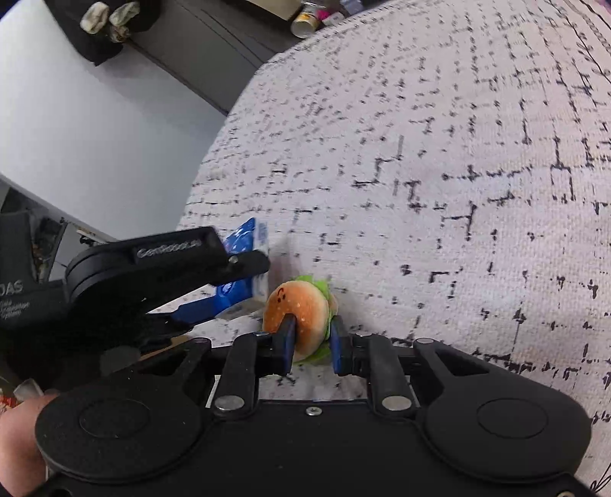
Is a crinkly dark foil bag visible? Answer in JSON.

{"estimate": false}

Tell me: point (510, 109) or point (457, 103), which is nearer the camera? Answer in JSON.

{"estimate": "point (510, 109)"}

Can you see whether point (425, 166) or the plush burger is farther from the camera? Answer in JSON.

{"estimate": "point (425, 166)"}

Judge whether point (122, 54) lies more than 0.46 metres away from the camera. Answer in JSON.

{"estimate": true}

